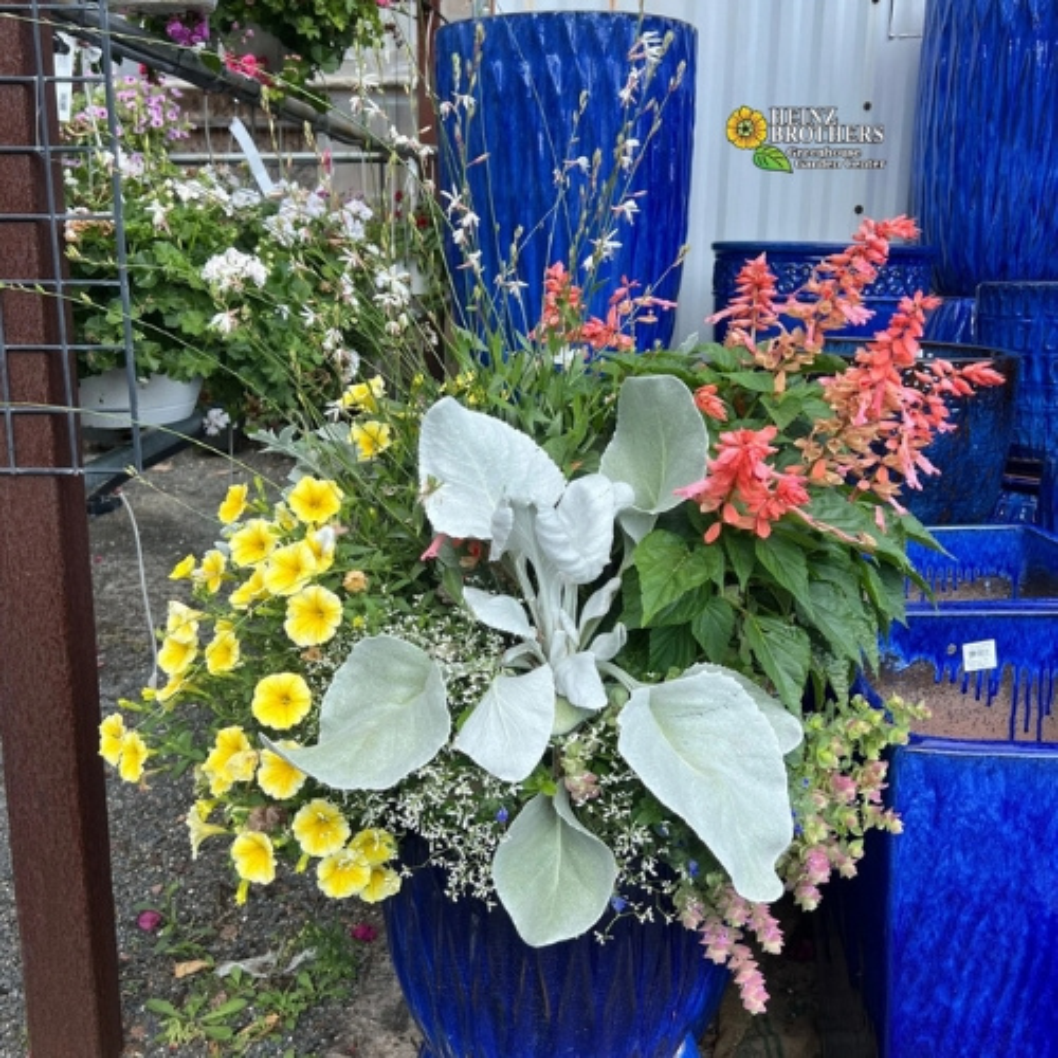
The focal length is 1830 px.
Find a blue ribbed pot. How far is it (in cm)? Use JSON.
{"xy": [546, 142], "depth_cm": 360.9}
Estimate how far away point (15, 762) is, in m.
2.747
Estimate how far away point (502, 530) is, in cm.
237.2
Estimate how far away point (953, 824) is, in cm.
248.7
